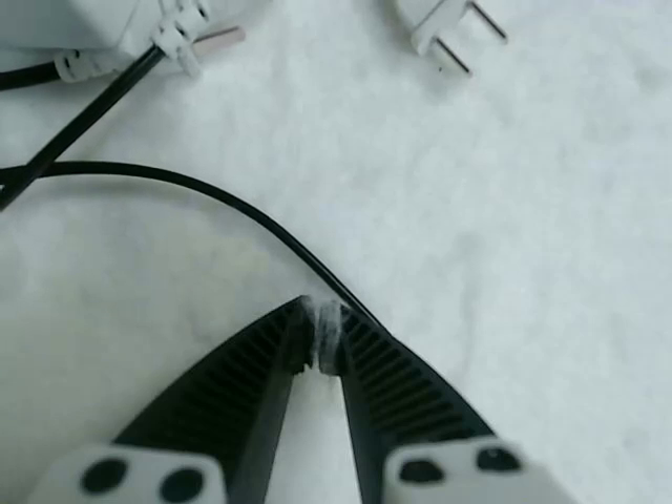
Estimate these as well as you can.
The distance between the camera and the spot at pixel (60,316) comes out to 132 mm.
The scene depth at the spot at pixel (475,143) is 140 mm.
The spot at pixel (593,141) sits 141 mm from the camera.
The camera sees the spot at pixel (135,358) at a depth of 132 mm.
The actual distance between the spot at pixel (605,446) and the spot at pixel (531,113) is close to 97 mm.
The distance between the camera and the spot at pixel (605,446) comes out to 132 mm.
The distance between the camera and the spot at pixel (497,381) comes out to 133 mm.
